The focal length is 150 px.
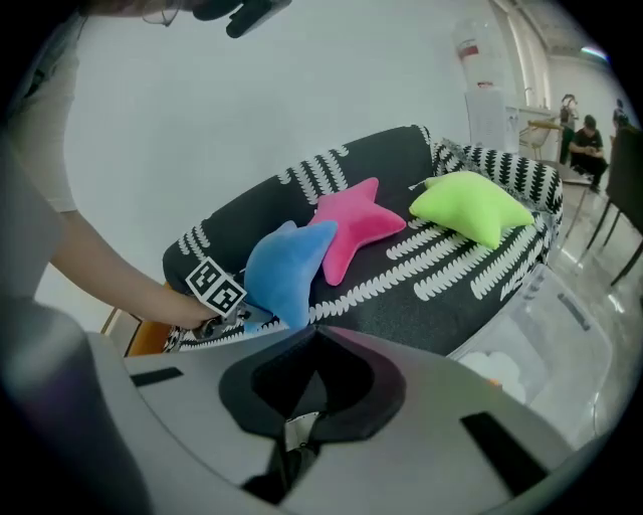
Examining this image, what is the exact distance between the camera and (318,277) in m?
0.445

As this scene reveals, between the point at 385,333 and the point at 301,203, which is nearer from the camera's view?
the point at 385,333

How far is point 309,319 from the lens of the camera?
0.355 meters

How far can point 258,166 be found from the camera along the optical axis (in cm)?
58.2

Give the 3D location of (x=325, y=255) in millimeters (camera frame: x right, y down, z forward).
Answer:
(10, 6, 394)

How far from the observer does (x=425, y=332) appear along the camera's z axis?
0.251m

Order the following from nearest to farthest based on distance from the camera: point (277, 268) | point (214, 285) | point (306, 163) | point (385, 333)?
point (214, 285) < point (385, 333) < point (277, 268) < point (306, 163)

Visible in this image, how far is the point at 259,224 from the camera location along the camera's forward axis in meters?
0.627

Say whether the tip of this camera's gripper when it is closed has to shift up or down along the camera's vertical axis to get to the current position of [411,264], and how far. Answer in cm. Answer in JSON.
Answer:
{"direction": "up", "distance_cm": 2.7}

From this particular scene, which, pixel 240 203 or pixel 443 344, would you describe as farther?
pixel 240 203

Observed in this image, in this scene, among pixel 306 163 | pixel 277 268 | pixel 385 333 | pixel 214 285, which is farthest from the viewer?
pixel 306 163

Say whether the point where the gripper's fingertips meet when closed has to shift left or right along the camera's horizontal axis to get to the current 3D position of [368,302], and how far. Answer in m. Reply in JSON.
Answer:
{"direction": "right", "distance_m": 0.114}

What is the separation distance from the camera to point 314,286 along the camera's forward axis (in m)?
0.429

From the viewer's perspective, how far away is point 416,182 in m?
0.640

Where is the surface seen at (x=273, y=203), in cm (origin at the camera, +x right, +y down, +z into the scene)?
(-19.6, -20.8, 60.8)

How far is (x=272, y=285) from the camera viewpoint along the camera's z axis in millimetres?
342

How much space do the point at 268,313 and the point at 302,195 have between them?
46.5 centimetres

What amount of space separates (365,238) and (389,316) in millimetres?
216

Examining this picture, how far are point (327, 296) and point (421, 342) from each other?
0.793ft

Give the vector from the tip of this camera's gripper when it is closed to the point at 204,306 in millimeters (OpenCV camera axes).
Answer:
(-213, 46, 135)

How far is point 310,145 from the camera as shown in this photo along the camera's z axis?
22.92 inches

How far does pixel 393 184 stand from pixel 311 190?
373mm

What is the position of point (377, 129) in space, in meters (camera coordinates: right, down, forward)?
(0.267, -0.592, 0.589)

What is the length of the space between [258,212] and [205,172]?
311mm

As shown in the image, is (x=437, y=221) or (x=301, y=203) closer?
(x=437, y=221)

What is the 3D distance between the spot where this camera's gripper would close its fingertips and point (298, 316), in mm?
212

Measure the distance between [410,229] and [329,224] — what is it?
27.2 centimetres
